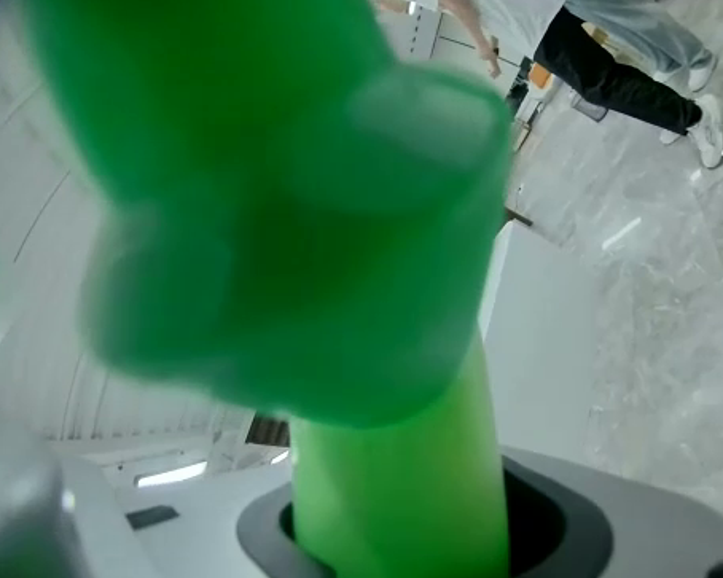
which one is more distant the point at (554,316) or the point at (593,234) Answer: The point at (593,234).
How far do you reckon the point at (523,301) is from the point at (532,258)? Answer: 25 cm.
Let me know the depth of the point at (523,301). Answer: 84 cm.
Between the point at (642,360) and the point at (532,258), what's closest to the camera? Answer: The point at (642,360).
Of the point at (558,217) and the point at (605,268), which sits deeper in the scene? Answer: The point at (558,217).
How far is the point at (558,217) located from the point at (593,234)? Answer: 68 cm.
